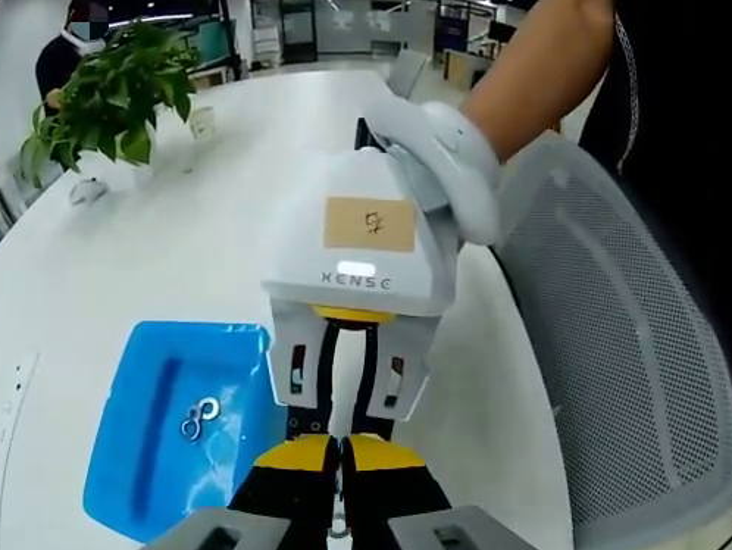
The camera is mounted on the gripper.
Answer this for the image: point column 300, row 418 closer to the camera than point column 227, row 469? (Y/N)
Y.
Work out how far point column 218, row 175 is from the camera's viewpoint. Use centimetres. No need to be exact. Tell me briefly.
49 centimetres or so.
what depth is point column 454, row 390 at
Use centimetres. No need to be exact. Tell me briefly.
The depth is 24 centimetres.
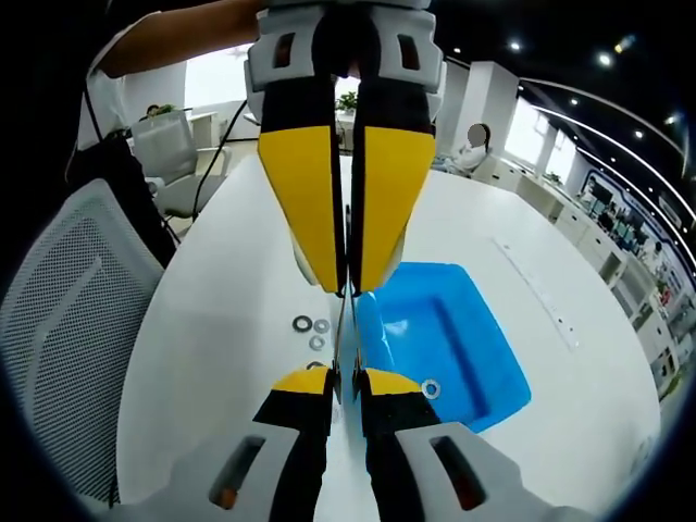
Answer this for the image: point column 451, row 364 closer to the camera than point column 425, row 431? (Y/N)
N.
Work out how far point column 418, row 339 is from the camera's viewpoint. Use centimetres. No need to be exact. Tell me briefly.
22 centimetres or so.
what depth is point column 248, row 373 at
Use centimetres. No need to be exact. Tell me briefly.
The depth is 17 centimetres.
